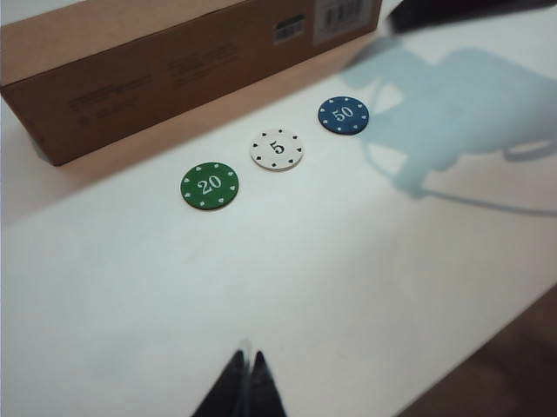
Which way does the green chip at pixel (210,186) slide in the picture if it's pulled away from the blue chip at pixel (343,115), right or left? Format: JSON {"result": "left"}
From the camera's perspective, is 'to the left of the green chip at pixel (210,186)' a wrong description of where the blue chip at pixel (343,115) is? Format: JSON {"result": "yes"}
